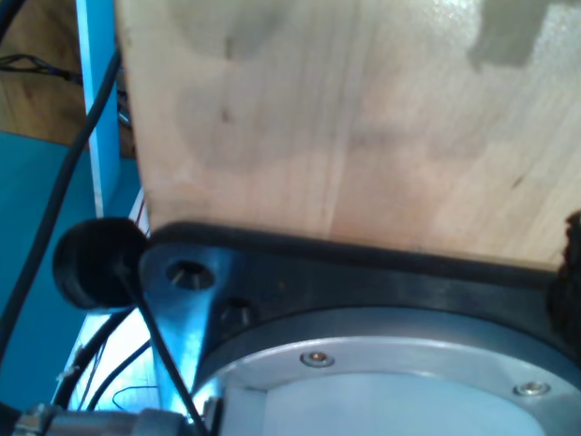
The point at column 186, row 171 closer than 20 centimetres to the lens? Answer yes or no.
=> Yes.
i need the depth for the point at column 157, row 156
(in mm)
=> 114
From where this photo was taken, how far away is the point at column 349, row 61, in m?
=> 0.094
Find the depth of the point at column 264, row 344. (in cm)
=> 14.0
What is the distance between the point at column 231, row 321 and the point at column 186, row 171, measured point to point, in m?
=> 0.048
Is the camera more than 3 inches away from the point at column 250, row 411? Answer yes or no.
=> Yes.
